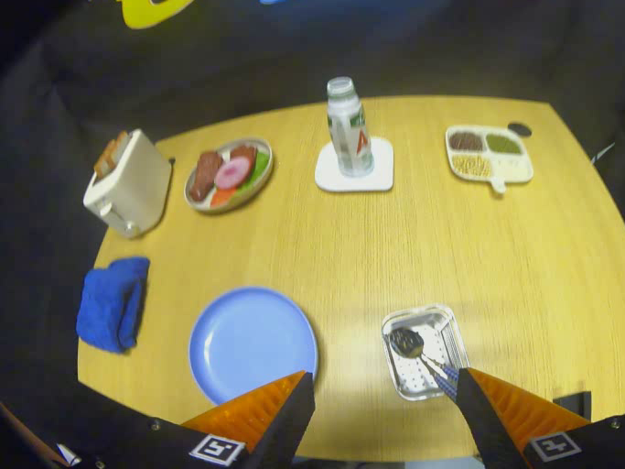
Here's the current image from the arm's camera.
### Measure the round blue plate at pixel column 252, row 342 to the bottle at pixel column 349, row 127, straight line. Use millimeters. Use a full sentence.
The distance from the round blue plate at pixel column 252, row 342 to the bottle at pixel column 349, row 127 is 375mm.

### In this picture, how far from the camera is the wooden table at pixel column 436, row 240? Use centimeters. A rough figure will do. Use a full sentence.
The range from the camera to the wooden table at pixel column 436, row 240 is 40cm.

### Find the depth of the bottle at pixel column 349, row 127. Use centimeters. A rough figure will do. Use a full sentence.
Seen from the camera, the bottle at pixel column 349, row 127 lies at a depth of 41cm.

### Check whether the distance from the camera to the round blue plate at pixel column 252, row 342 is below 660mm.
Yes

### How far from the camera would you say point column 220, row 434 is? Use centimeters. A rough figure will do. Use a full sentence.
In camera coordinates, point column 220, row 434 has a depth of 8cm.

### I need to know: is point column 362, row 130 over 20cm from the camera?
Yes

